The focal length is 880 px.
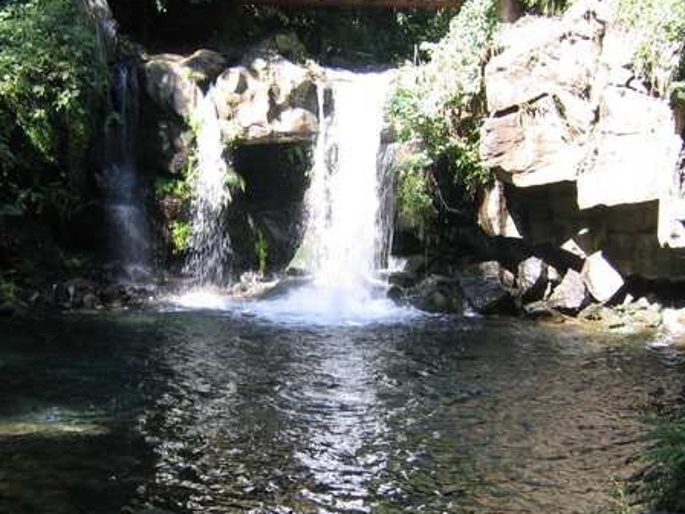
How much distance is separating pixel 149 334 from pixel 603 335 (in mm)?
6797

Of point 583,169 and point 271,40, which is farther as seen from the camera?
point 271,40

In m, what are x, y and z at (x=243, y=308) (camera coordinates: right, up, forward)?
(-1.74, -0.90, 15.54)

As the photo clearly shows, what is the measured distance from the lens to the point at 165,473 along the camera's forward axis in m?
7.03

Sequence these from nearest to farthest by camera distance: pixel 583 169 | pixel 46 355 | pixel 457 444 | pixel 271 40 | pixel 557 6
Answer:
pixel 457 444
pixel 46 355
pixel 583 169
pixel 557 6
pixel 271 40

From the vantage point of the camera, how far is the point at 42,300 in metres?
15.0

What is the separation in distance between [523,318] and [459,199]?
3.74 meters

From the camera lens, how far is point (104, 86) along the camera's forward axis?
56.2 feet

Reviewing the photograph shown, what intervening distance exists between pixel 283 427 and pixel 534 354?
4893 mm

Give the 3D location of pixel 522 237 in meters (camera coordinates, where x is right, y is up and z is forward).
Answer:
(3.28, 0.35, 16.47)

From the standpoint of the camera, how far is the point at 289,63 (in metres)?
19.6

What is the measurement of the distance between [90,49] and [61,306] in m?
5.26

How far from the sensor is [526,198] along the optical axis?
53.3ft

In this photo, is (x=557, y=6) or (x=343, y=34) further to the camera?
(x=343, y=34)

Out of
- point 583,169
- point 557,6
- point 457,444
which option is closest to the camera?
point 457,444

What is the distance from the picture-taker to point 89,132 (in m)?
16.8

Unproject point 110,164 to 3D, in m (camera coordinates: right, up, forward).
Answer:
(-4.82, 1.93, 18.15)

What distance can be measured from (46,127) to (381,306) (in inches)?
273

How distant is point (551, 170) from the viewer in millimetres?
14836

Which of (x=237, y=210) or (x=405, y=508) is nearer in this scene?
(x=405, y=508)

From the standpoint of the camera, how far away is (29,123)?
15.8 m

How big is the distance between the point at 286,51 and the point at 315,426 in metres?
14.5

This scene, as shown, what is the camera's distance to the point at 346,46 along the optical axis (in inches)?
996
